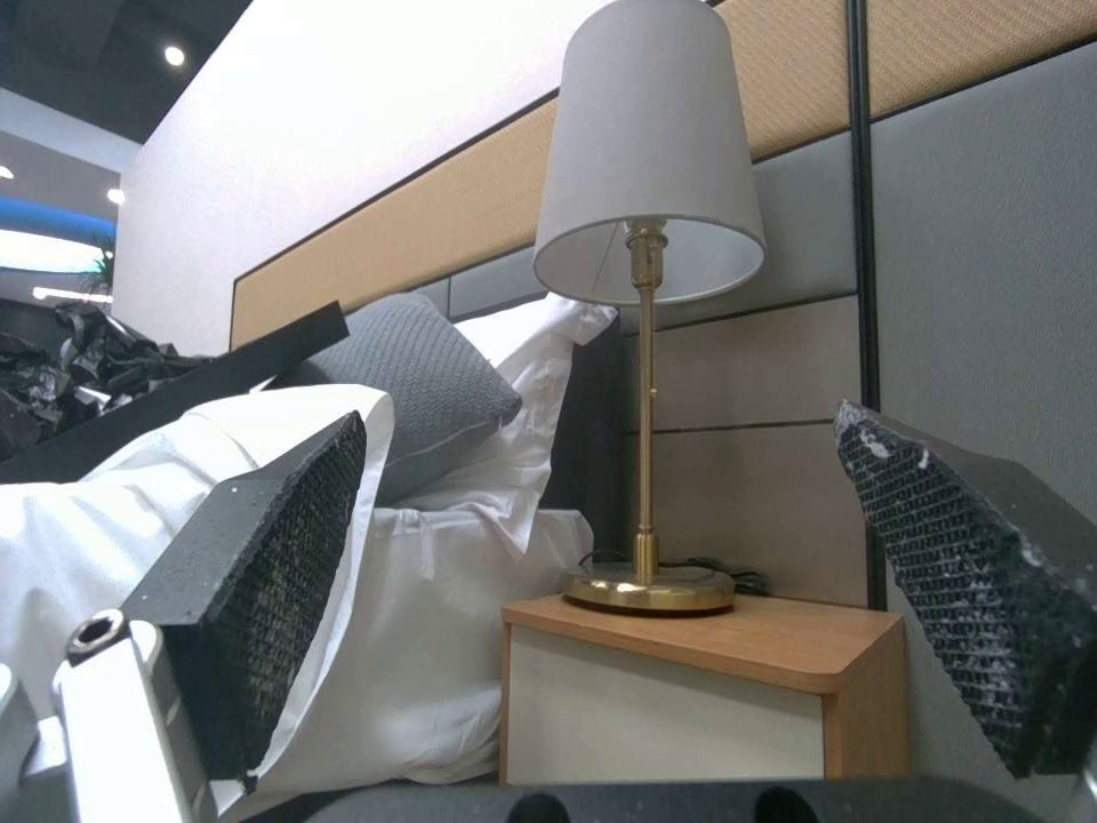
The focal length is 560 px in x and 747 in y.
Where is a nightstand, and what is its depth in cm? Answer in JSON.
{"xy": [775, 687], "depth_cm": 45.3}
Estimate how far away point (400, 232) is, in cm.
143.7
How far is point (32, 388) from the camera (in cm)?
71.7
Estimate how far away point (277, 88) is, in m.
1.993
